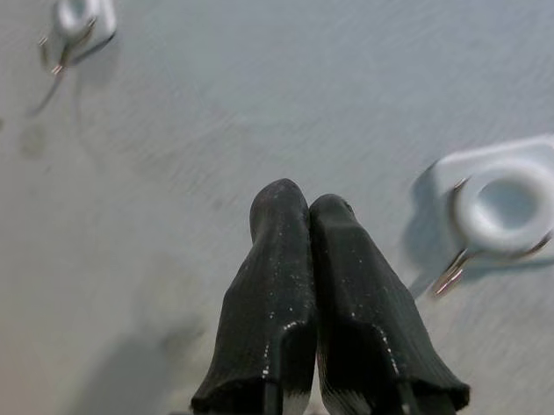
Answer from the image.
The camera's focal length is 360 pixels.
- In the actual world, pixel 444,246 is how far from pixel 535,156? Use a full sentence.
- The Euclidean distance from pixel 444,246 to pixel 535,156 measures 39 mm.
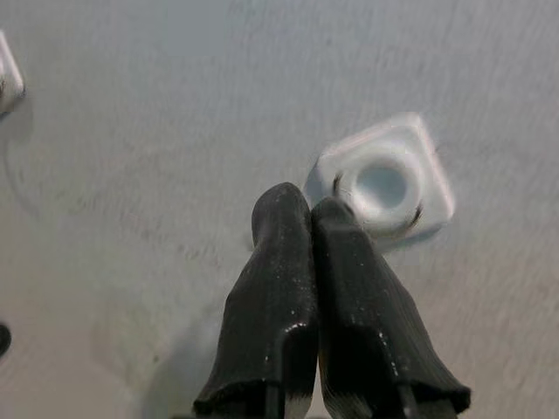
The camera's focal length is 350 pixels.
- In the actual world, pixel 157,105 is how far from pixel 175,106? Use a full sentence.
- The Euclidean distance from pixel 157,105 to pixel 175,106 measures 10 mm.
